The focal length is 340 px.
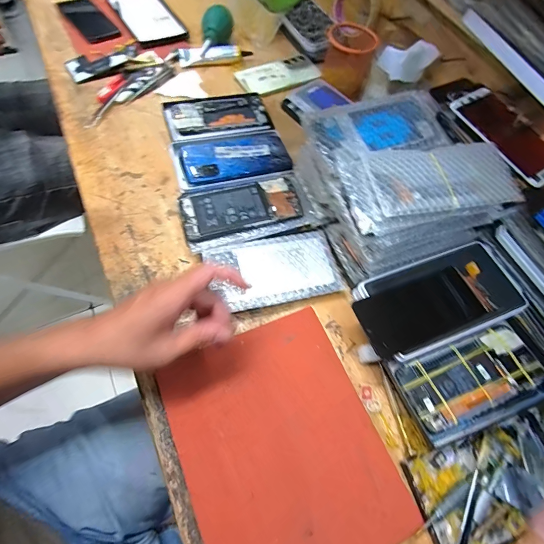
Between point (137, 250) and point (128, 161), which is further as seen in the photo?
point (128, 161)

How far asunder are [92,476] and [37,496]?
0.056 metres

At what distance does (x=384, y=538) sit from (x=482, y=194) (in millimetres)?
358

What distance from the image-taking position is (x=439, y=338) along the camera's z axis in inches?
14.64

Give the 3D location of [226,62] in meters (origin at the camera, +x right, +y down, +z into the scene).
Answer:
(-0.086, -0.398, 0.646)

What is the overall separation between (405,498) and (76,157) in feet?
1.954

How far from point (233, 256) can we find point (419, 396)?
0.857ft

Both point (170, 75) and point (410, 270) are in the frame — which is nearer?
point (410, 270)

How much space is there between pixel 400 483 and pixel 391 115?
41.5 centimetres

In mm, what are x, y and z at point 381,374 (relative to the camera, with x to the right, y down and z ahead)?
(130, 121, 404)

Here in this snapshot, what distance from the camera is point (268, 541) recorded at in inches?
12.35

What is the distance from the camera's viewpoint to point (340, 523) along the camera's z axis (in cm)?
32.6

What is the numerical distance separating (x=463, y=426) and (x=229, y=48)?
2.331ft

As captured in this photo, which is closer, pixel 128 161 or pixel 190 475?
pixel 190 475

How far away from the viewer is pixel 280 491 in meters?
0.331

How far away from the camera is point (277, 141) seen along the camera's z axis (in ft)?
1.765

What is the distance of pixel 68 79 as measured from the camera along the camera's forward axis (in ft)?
1.893

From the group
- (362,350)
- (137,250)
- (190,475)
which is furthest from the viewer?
(137,250)

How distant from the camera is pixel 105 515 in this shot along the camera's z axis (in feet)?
1.281

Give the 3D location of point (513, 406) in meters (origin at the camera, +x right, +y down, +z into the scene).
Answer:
(0.252, 0.140, 0.354)

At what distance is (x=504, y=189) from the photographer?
0.369 meters

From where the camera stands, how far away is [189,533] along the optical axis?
0.312 metres

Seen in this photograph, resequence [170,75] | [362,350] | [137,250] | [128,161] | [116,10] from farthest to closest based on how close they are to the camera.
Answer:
[116,10], [170,75], [128,161], [137,250], [362,350]
